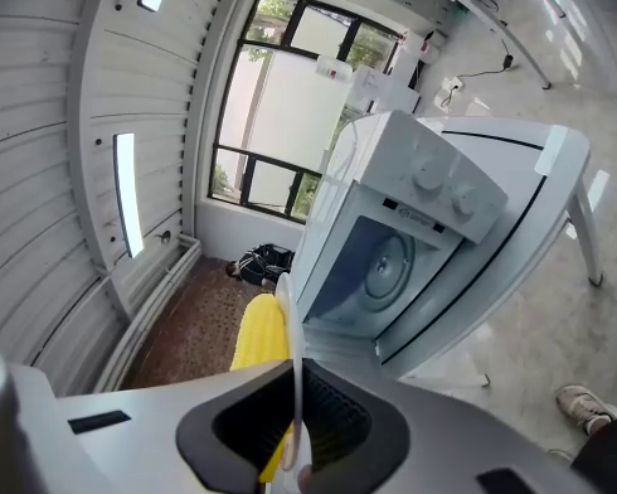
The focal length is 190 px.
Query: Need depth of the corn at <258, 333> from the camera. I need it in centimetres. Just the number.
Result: 12.8
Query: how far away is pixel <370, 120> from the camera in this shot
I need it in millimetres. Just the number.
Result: 250
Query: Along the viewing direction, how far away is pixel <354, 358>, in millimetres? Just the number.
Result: 394
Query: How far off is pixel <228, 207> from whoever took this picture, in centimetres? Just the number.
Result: 317.4
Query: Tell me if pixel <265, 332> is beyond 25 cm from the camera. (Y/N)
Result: N
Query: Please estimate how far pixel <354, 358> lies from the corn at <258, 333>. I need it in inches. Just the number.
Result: 14.3
